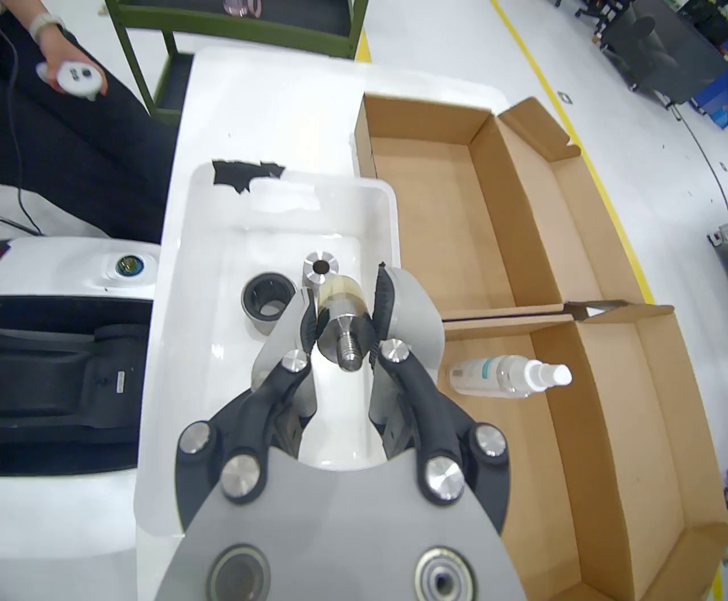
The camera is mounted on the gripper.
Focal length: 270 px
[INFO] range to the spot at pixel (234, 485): 54 millimeters
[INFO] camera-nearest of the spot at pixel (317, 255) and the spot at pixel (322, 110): the spot at pixel (317, 255)
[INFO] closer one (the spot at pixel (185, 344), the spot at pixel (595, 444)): the spot at pixel (185, 344)
